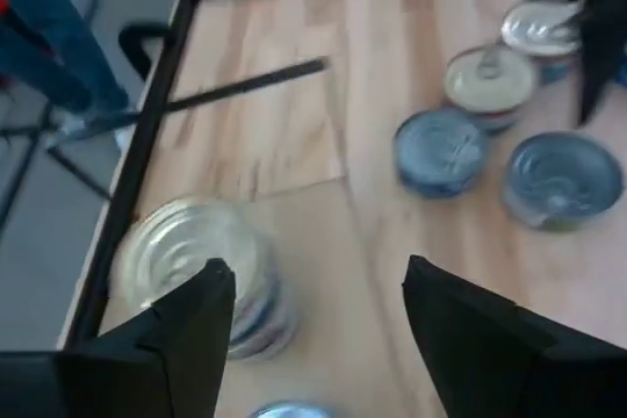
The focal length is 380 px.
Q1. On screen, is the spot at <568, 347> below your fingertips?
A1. yes

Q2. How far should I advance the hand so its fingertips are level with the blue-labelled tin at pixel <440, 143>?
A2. 25.9 centimetres

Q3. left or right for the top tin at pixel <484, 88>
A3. right

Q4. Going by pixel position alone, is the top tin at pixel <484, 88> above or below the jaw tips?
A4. above

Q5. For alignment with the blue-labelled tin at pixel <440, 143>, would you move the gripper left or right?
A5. right

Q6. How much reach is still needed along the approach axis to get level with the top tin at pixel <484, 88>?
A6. 28.0 centimetres

